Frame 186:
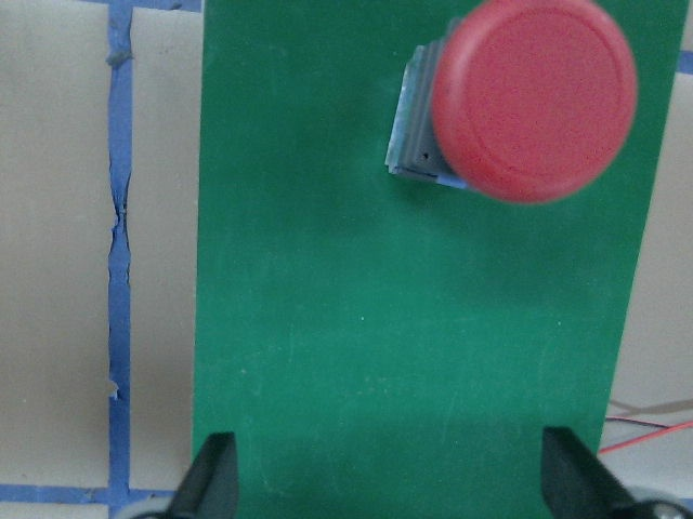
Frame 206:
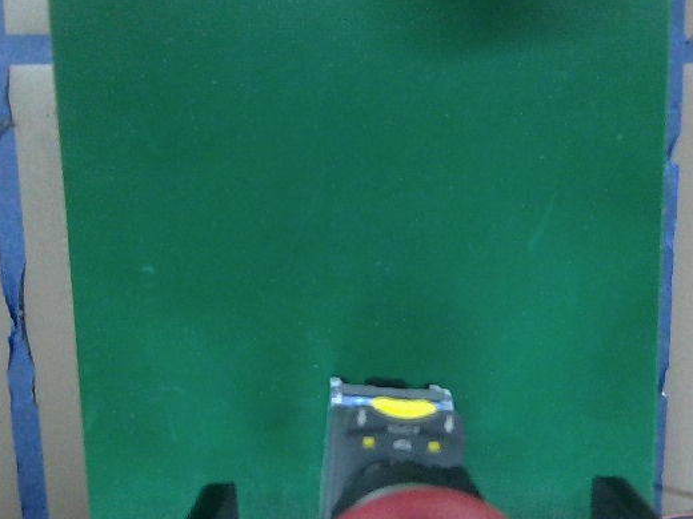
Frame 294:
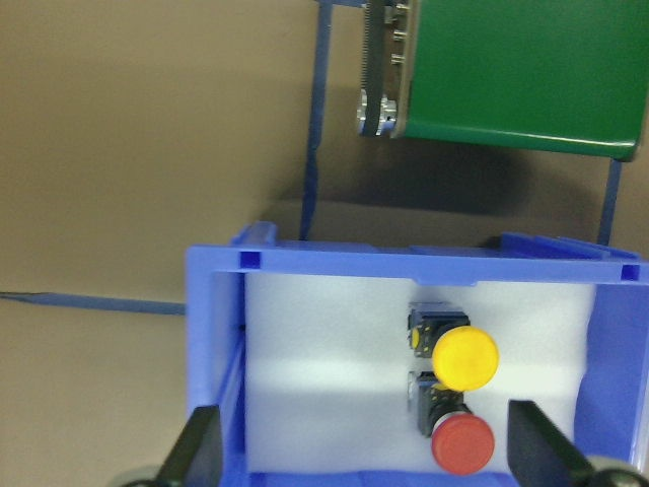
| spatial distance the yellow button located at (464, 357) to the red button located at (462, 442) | 2.0 inches |
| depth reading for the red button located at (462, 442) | 10.8 inches |
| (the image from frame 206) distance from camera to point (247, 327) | 6.1 inches |
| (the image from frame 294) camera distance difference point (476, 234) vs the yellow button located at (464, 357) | 3.9 inches |
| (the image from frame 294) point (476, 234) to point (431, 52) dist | 5.9 inches |
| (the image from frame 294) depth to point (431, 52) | 11.0 inches |
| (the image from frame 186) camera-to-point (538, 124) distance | 4.4 inches |
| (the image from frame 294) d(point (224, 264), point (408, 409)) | 8.1 inches |
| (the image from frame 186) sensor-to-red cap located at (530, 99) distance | 4.3 inches |
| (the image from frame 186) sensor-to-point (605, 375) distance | 7.2 inches |
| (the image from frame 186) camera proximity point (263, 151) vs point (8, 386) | point (263, 151) |
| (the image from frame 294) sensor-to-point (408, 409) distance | 13.8 inches |
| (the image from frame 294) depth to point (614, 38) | 11.2 inches |
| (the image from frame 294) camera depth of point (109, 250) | 13.7 inches |
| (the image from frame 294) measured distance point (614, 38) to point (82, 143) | 14.2 inches |
